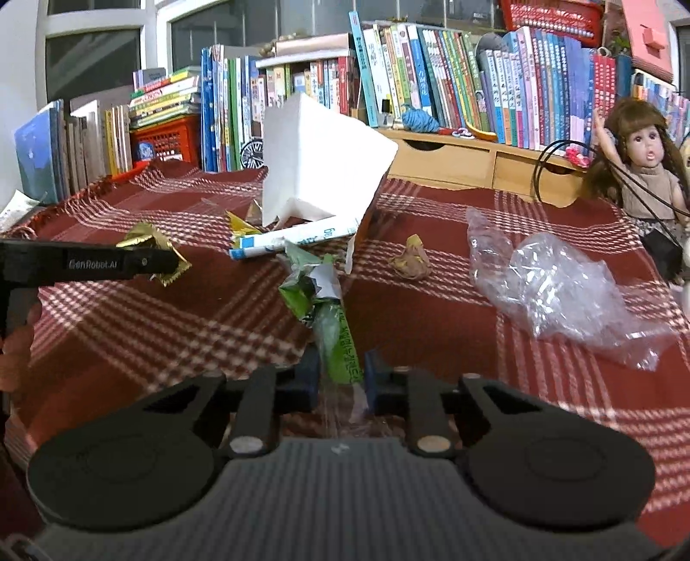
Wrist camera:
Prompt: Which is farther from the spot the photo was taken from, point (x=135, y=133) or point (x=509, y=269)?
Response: point (x=135, y=133)

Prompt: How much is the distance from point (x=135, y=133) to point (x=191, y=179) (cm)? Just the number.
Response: 31.0

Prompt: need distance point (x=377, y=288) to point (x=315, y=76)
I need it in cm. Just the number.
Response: 50.2

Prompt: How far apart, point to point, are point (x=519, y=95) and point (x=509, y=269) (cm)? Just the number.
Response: 41.2

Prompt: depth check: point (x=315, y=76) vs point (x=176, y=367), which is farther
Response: point (x=315, y=76)

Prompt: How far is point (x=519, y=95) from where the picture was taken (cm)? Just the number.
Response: 42.2

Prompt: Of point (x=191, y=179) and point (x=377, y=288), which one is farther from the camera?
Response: point (x=191, y=179)

